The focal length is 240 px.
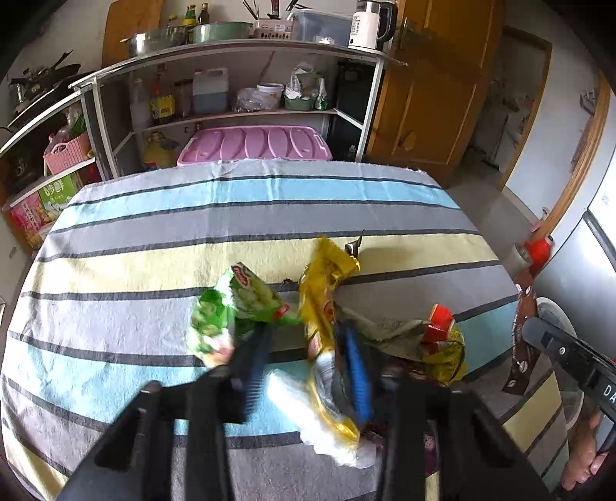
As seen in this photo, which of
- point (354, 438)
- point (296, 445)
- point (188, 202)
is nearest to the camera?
point (354, 438)

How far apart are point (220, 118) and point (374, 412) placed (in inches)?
44.54

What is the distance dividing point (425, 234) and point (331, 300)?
6.48 inches

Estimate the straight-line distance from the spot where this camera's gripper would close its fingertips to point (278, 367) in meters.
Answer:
0.031

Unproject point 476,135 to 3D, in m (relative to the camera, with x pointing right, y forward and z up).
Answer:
(2.159, 2.065, 1.625)

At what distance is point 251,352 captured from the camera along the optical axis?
0.092 m

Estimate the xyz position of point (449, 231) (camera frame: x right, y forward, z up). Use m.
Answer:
(0.172, 0.243, 0.040)

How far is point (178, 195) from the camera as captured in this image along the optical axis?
228mm

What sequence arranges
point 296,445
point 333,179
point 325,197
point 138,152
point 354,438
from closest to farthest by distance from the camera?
1. point 354,438
2. point 296,445
3. point 325,197
4. point 333,179
5. point 138,152

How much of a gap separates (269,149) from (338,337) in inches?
30.35

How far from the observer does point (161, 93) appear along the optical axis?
64.6cm

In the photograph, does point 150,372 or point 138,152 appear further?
point 138,152

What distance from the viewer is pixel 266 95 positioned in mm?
826

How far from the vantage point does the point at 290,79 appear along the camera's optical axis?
30.70 inches

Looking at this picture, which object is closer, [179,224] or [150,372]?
[150,372]

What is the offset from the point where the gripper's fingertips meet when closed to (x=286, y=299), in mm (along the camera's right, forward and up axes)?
(-13, 33, 11)

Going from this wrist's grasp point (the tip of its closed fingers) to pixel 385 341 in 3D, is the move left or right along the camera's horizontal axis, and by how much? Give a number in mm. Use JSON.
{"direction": "right", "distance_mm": 50}

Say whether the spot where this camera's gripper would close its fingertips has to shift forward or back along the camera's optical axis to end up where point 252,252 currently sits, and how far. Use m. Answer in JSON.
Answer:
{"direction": "forward", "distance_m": 0.057}

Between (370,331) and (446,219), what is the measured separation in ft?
0.668

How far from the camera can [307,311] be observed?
0.391 feet

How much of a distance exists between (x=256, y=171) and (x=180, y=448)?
0.282 meters

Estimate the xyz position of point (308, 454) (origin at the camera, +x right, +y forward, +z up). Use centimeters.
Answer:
(0.2, 10.0, -10.4)

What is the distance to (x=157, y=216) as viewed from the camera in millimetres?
205

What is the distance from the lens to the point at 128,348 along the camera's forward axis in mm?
121

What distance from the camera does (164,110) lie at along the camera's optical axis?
711mm

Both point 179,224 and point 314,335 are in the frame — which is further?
point 179,224

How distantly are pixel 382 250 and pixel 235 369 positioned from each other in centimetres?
16.8
